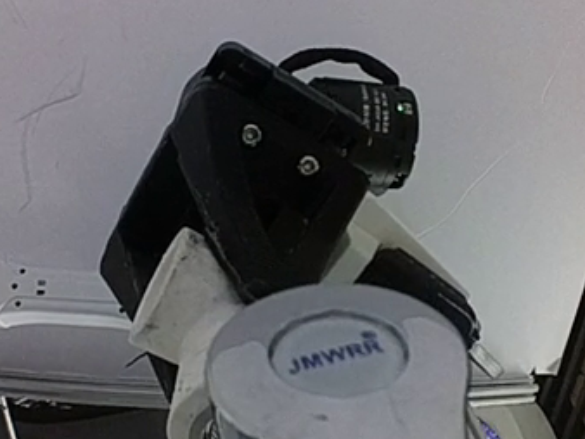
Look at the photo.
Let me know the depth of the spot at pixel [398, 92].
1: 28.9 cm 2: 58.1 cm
1
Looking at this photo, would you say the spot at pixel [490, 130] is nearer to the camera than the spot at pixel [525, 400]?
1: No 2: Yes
2
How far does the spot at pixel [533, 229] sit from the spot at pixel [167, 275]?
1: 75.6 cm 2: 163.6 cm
1
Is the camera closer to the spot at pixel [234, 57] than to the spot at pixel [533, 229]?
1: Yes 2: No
1
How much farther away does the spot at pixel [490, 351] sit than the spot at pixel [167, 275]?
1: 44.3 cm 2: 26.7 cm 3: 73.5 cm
3
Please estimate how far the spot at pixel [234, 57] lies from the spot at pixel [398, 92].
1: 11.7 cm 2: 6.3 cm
1
